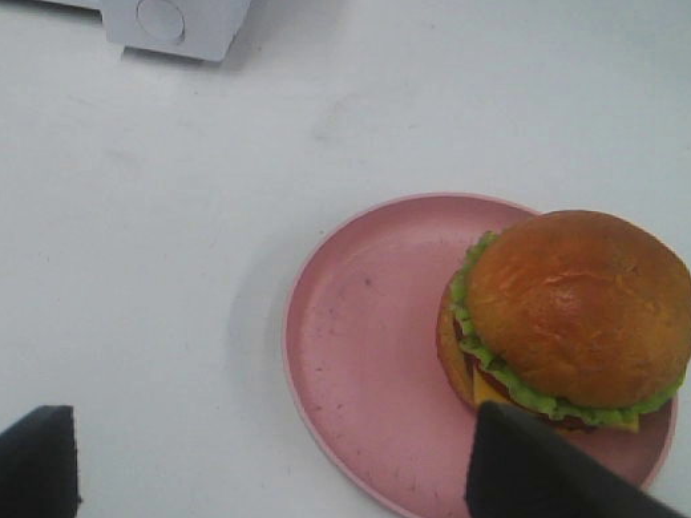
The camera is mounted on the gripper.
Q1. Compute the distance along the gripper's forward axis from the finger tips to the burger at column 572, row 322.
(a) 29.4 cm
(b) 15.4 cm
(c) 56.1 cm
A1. (b)

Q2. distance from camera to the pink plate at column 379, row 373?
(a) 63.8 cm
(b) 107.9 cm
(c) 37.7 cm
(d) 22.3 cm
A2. (c)

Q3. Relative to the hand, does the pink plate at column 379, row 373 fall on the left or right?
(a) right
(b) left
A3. (a)

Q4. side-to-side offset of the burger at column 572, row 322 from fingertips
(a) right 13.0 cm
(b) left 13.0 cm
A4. (a)

